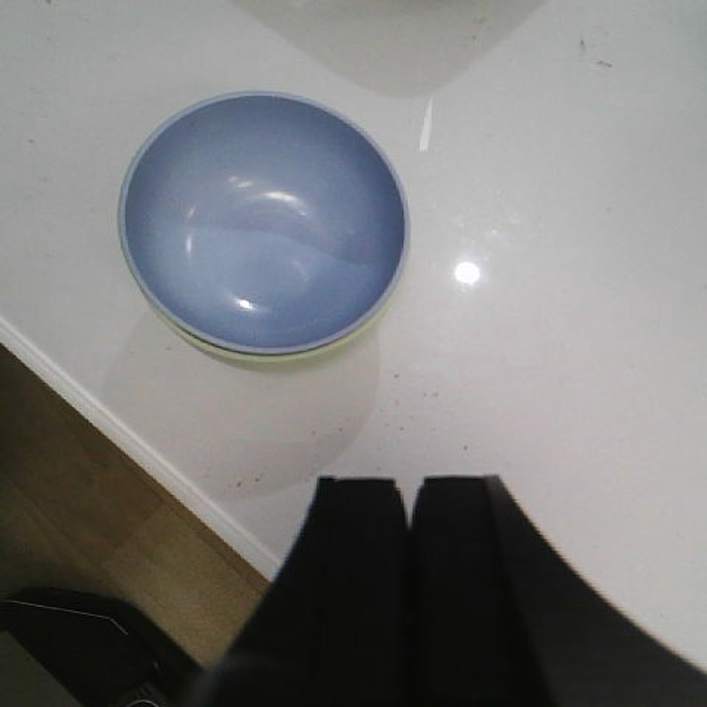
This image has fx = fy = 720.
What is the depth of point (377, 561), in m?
0.090
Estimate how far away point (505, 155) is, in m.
0.468
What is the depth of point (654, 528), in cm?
36.7
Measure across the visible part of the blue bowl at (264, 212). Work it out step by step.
Actual size ~ 13.4 cm
Opposite edges: (120, 224), (407, 224)
Size in pixels = 407 - 120 = 287 px
